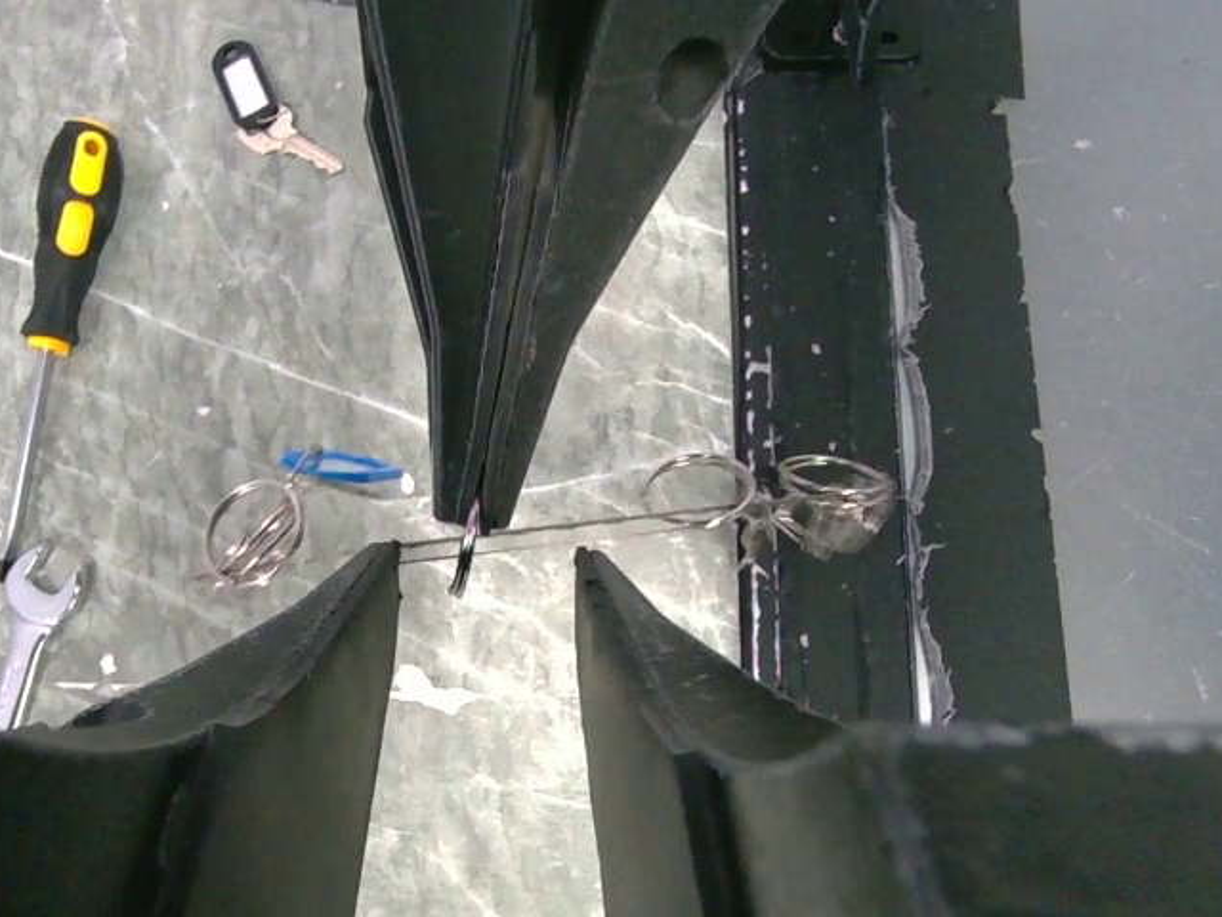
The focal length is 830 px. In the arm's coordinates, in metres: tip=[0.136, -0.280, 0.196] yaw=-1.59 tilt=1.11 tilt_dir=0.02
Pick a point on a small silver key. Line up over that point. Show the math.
Small silver key: at (275, 138)
Spot straight below the gripper: (539, 611)
Offset right in the image ≈ -0.121 m
Offset up in the image ≈ 0.210 m
Image right, in the arm's axes = (cos(yaw), sin(yaw)) = (cos(-1.59), sin(-1.59)) = (-0.019, -1.000)
Image up, in the arm's axes = (-sin(yaw), cos(yaw)) = (1.000, -0.019)
Move = offset right × image right + offset up × image up = -0.121 × (-0.019, -1.000) + 0.210 × (1.000, -0.019) = (0.212, 0.117) m
Goal = tip + move = (0.136, -0.280) + (0.212, 0.117) = (0.348, -0.163) m
Distance to move = √(0.212² + 0.117²) = 0.242 m
Lined up before the move (within 0.02 m)? 0.242 ≥ 0.02, so no
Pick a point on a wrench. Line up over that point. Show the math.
Wrench: at (41, 610)
Spot straight below the gripper: (539, 611)
Offset right in the image ≈ -0.204 m
Offset up in the image ≈ -0.003 m
Image right, in the arm's axes = (cos(yaw), sin(yaw)) = (cos(-1.59), sin(-1.59)) = (-0.019, -1.000)
Image up, in the arm's axes = (-sin(yaw), cos(yaw)) = (1.000, -0.019)
Move = offset right × image right + offset up × image up = -0.204 × (-0.019, -1.000) + (-0.003) × (1.000, -0.019) = (0.001, 0.204) m
Goal = tip + move = (0.136, -0.280) + (0.001, 0.204) = (0.137, -0.076) m
Distance to move = √(0.001² + 0.204²) = 0.204 m
Lined up before the move (within 0.02 m)? 0.204 ≥ 0.02, so no
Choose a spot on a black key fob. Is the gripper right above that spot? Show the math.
Black key fob: at (237, 67)
Spot straight below the gripper: (539, 611)
Offset right in the image ≈ -0.141 m
Offset up in the image ≈ 0.245 m
Image right, in the arm's axes = (cos(yaw), sin(yaw)) = (cos(-1.59), sin(-1.59)) = (-0.019, -1.000)
Image up, in the arm's axes = (-sin(yaw), cos(yaw)) = (1.000, -0.019)
Move = offset right × image right + offset up × image up = -0.141 × (-0.019, -1.000) + 0.245 × (1.000, -0.019) = (0.248, 0.136) m
Goal = tip + move = (0.136, -0.280) + (0.248, 0.136) = (0.384, -0.144) m
Distance to move = √(0.248² + 0.136²) = 0.283 m
Lined up (within 0.02 m)? 0.283 ≥ 0.02, so no
